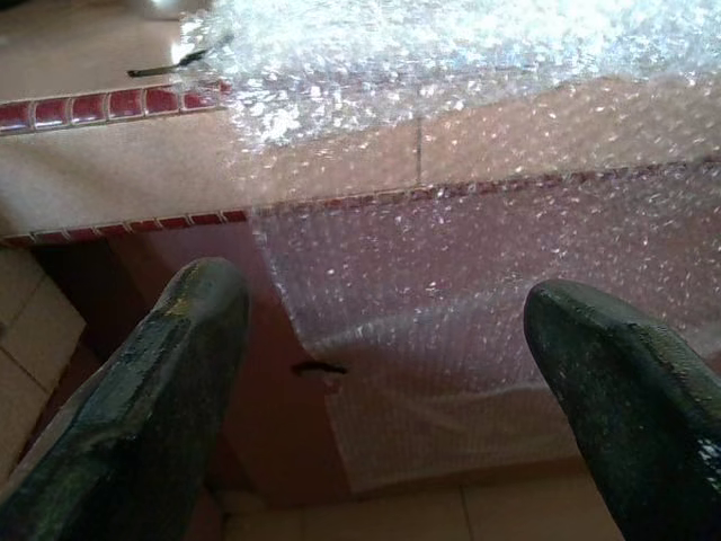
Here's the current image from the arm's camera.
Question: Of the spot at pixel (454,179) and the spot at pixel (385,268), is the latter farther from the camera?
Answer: Yes.

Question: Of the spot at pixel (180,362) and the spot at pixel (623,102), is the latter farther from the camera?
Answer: Yes.

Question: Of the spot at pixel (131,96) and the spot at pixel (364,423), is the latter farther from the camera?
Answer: Yes.

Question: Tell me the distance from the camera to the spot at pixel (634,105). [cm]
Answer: Approx. 22.9 centimetres.

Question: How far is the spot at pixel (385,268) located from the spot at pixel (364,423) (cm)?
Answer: Approx. 26.8 centimetres.

